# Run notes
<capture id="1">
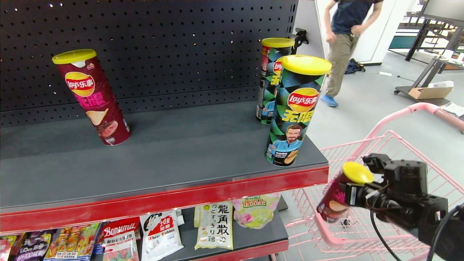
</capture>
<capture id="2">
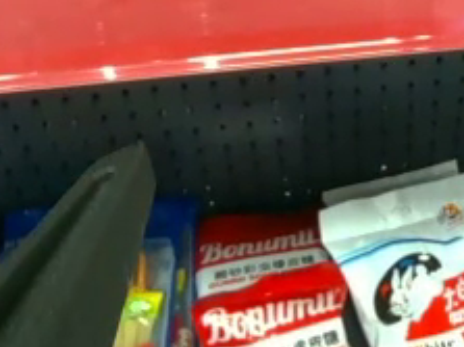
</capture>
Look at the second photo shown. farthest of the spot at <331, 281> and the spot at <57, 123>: The spot at <57, 123>.
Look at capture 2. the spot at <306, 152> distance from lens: 66.9 cm.
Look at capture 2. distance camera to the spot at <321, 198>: 67.7 cm.
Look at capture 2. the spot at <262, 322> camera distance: 54.2 cm.
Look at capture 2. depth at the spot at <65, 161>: 67.5 cm.
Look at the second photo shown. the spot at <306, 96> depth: 63.7 cm.
